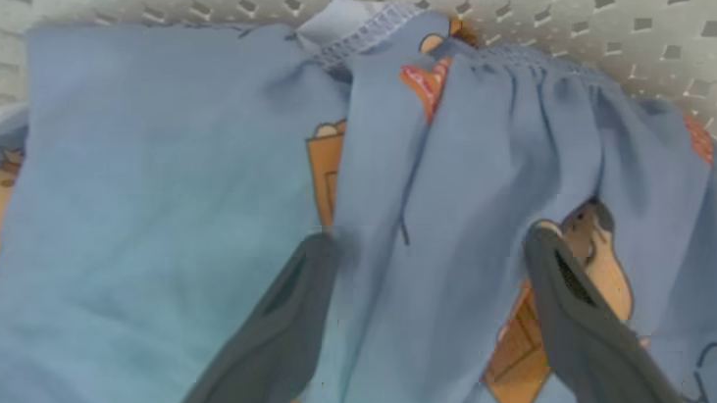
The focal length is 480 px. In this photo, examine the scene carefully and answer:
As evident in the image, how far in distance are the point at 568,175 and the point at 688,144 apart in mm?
31

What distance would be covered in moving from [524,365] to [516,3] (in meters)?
0.080

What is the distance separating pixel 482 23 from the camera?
115mm

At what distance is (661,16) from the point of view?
3.68 inches

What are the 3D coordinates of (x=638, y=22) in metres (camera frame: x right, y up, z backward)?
(0.064, 0.041, -0.099)

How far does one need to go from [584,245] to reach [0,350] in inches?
4.71

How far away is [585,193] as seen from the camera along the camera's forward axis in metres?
0.091

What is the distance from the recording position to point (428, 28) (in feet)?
0.362

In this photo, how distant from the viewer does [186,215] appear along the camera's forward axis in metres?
0.106

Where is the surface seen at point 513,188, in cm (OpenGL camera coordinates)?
(3.1, 0.2, -9.4)

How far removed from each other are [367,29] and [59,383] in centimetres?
9.8

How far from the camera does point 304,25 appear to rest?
0.115m

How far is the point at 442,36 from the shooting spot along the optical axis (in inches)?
4.36

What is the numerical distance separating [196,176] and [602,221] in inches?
3.25

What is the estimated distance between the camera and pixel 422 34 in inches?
4.35

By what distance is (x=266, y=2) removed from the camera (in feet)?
0.369

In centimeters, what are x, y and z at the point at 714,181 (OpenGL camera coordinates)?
(8.0, 0.4, -9.7)
